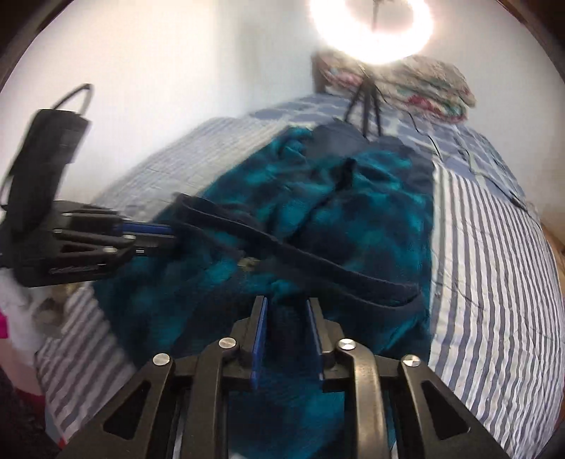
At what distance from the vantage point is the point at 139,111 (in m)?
0.35

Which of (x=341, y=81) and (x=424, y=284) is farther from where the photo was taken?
(x=341, y=81)

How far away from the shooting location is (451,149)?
0.48 meters

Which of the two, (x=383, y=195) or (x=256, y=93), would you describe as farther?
(x=256, y=93)

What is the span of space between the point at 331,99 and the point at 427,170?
64.1cm

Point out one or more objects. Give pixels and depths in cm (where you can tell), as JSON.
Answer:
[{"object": "striped bedspread", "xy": [494, 265]}, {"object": "black tripod", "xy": [365, 102], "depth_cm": 39.7}, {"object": "dark navy band", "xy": [317, 261]}, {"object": "bright ring light", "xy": [371, 28]}]

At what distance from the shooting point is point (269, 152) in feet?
1.03

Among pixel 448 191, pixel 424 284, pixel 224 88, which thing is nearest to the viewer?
pixel 424 284

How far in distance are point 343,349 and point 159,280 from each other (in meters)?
0.17

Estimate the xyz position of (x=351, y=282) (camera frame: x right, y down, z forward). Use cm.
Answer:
(5.0, 3.0, 15.3)

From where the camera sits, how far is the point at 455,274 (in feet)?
0.63

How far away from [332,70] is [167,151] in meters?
0.84

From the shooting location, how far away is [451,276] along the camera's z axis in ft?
0.62

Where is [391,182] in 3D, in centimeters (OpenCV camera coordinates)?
(14.2, -8.1, 25.4)

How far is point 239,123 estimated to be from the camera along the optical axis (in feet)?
1.61

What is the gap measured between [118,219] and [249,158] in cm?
21.0

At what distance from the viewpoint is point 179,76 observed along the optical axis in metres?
0.38

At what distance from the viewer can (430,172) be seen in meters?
0.29
